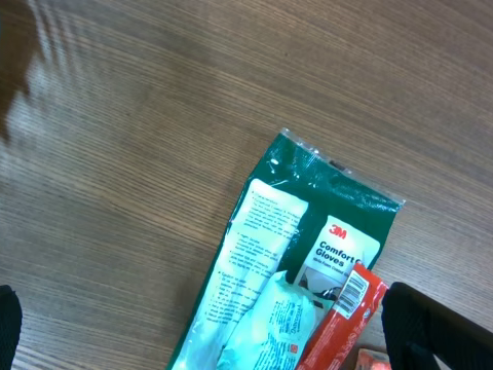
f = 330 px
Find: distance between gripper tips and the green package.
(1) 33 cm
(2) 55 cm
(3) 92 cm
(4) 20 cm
4
